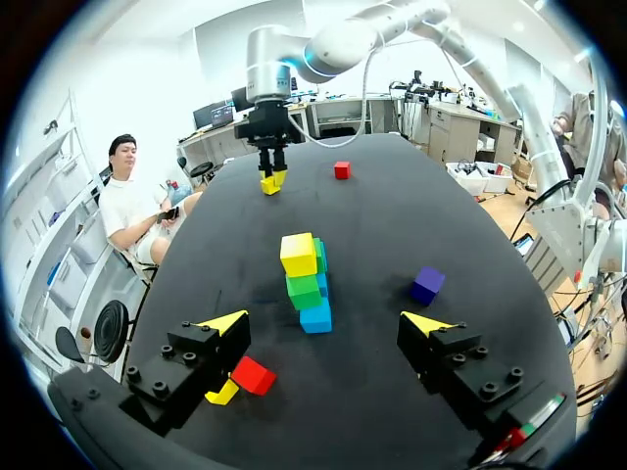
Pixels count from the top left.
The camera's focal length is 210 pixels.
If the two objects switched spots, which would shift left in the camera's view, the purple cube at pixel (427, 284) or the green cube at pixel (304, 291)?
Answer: the purple cube
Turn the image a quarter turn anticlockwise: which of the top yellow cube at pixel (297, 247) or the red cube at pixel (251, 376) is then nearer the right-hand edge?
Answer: the red cube
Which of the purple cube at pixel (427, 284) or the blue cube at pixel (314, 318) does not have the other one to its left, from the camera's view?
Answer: the blue cube
